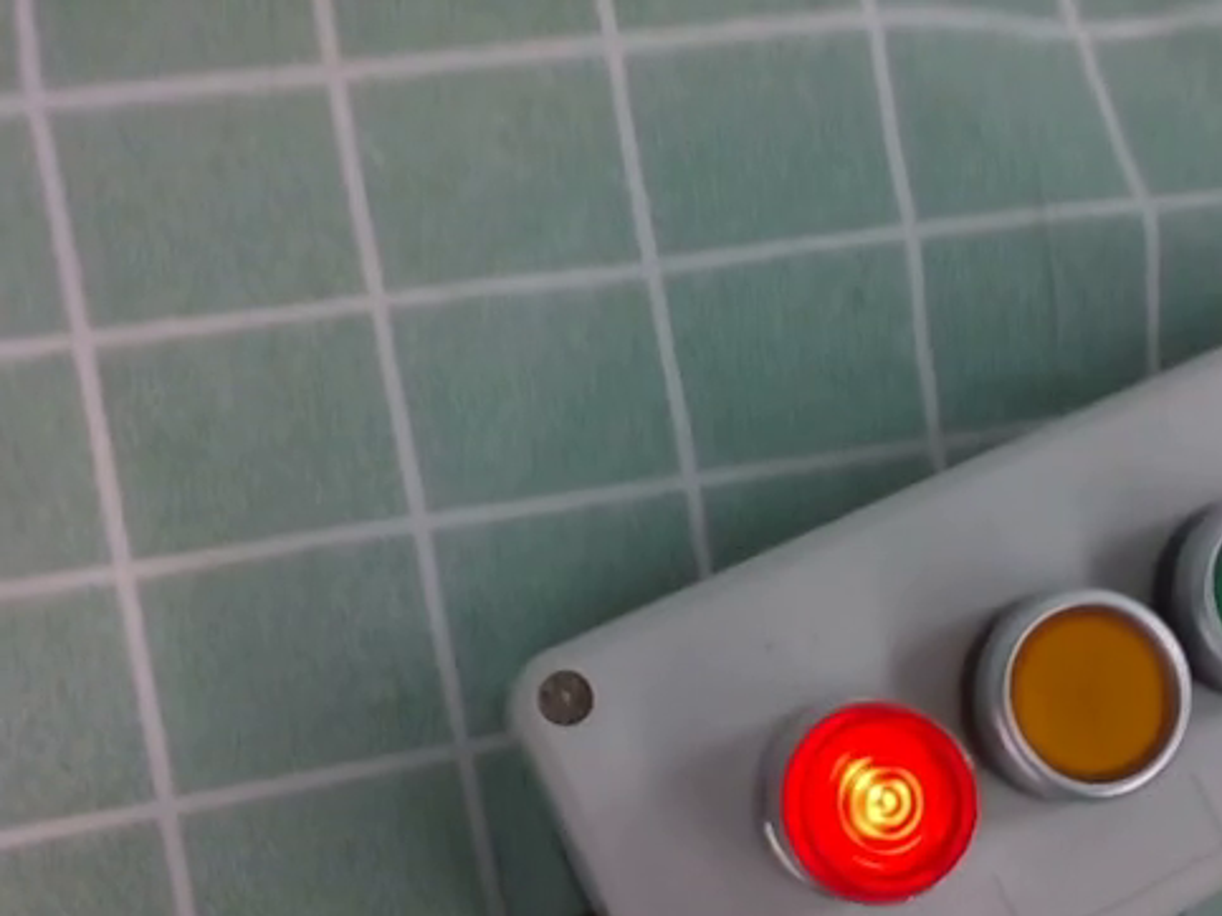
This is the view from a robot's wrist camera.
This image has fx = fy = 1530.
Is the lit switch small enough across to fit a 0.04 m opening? yes
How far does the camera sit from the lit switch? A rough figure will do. 0.18 m
